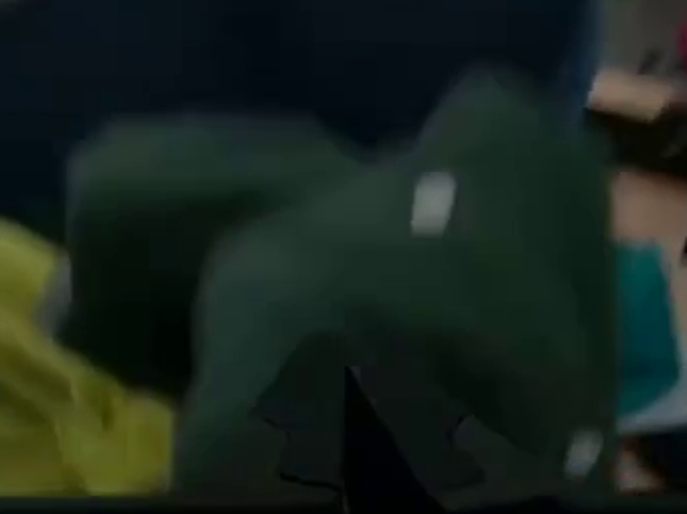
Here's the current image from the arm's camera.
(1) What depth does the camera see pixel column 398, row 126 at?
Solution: 18.1 inches.
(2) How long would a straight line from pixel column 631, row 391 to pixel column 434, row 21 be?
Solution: Somewhere around 10.3 inches.
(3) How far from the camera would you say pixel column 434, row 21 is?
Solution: It's about 16.1 inches away.
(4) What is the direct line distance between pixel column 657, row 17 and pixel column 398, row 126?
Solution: Around 101.6 inches.
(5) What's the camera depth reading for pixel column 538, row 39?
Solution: Estimated at 15.0 inches.
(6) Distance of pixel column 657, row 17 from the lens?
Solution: Estimated at 102.7 inches.
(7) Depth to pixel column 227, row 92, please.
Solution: Its depth is about 19.4 inches.
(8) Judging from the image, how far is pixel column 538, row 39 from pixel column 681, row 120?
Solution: Estimated: 5.6 inches.
